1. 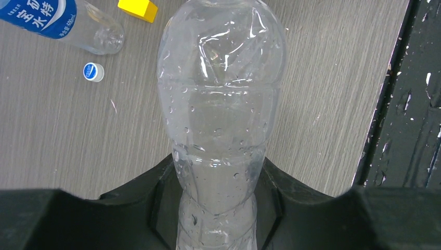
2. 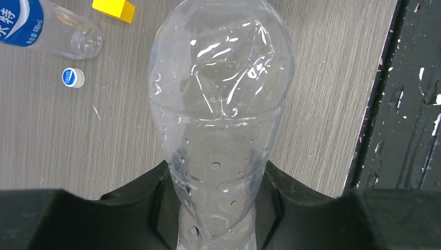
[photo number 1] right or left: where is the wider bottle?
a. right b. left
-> b
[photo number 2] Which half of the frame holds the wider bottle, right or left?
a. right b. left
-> b
